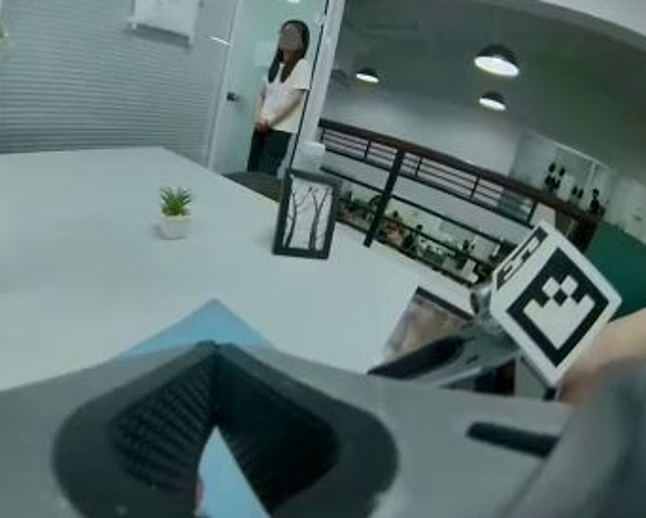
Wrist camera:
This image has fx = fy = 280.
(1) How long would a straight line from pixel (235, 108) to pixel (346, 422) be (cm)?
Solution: around 239 centimetres
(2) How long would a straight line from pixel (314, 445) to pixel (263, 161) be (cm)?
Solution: around 216 centimetres
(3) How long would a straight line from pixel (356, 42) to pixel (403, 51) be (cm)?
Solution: around 83 centimetres
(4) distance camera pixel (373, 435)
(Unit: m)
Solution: around 0.06 metres
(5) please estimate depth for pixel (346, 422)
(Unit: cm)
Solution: around 6 centimetres
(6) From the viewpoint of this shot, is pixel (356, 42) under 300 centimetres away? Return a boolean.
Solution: false
